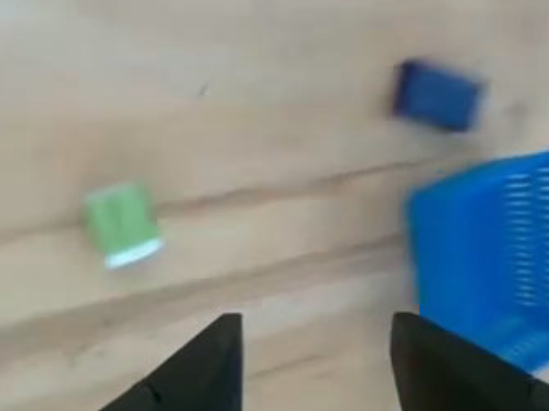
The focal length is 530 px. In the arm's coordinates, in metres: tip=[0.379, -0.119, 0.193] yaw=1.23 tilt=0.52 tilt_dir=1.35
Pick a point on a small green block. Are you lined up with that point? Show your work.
Small green block: at (118, 207)
Going straight down, the gripper lands at: (98, 180)
Offset right in the picture ≈ 0.003 m
Offset up in the picture ≈ -0.008 m
Picture right, in the arm's axes = (cos(yaw), sin(yaw)) = (cos(1.23), sin(1.23)) = (0.334, 0.942)
Picture up, in the arm's axes = (-sin(yaw), cos(yaw)) = (-0.942, 0.334)
Move = offset right × picture right + offset up × picture up = 0.003 × (0.334, 0.942) + (-0.008) × (-0.942, 0.334) = (0.009, 0.000) m
Goal = tip + move = (0.379, -0.119) + (0.009, 0.000) = (0.388, -0.119) m
Distance to move = √(0.009² + 0.000²) = 0.009 m
Lined up (within 0.02 m)? 0.009 < 0.02, so yes
